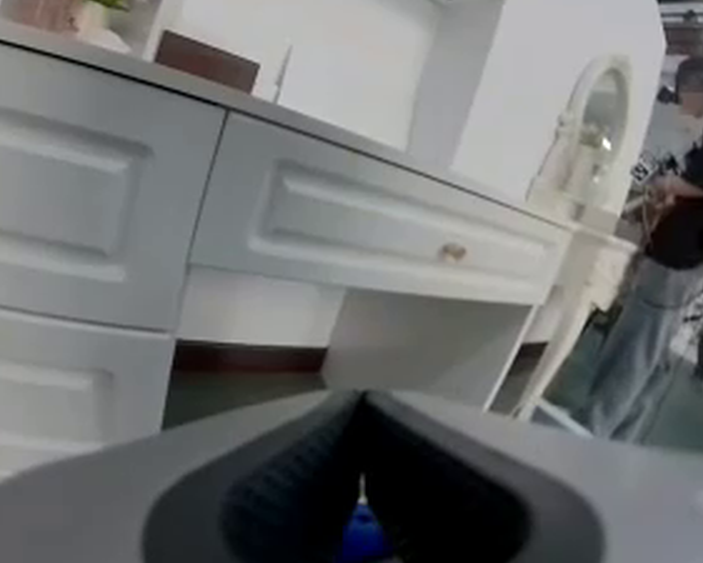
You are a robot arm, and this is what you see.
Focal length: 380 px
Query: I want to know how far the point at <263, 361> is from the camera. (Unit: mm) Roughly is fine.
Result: 1192
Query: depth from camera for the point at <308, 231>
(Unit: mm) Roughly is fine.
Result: 375
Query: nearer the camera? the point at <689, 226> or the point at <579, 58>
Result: point at <689, 226>
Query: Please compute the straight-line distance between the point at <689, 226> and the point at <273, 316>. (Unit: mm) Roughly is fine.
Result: 1341
